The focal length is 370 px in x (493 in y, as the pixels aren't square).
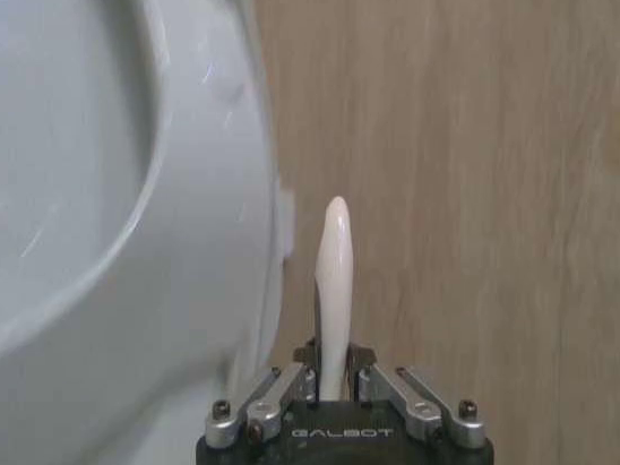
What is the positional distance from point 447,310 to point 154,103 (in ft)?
1.321

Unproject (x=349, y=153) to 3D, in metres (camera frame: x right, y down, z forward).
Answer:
(0.060, -0.093, 0.579)

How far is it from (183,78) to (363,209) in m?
0.366

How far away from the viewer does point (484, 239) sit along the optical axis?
0.458m

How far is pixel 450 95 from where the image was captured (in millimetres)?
487

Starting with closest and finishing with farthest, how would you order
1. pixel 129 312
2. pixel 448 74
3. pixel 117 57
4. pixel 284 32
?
1. pixel 129 312
2. pixel 117 57
3. pixel 448 74
4. pixel 284 32

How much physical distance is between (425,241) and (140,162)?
0.384m

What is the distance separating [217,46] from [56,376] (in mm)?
184

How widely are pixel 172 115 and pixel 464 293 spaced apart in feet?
1.285

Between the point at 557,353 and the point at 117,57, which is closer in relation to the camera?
the point at 117,57

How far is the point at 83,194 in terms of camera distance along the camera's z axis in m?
0.228

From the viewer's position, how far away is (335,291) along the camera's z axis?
201mm

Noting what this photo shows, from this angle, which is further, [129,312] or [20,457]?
[129,312]

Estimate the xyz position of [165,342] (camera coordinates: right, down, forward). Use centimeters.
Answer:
(-8.6, 4.9, 22.0)

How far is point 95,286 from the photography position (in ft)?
0.607

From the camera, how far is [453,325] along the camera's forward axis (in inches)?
18.81

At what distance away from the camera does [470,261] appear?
468 mm

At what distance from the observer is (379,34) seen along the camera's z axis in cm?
55.1

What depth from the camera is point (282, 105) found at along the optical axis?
26.18 inches

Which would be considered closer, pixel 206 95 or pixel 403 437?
pixel 403 437

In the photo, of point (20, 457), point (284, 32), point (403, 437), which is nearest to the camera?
point (403, 437)

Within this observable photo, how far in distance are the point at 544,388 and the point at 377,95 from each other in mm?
363

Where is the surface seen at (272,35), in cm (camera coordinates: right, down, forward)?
(-7.0, -27.1, 68.3)
